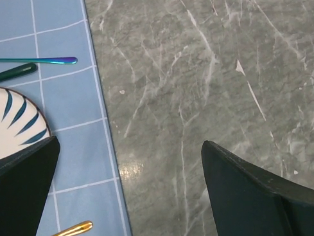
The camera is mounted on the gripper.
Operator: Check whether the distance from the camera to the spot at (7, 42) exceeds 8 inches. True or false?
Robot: true
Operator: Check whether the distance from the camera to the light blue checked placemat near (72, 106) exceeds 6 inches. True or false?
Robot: true
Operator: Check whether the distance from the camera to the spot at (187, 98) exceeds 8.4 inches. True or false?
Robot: true
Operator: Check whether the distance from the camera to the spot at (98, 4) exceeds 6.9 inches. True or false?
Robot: true
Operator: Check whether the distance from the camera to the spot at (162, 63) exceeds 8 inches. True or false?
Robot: true
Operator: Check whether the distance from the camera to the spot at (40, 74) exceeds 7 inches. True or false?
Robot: true
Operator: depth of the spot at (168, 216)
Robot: Estimated at 12.5 inches.
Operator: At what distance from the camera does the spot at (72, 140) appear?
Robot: It's roughly 13.3 inches from the lens.
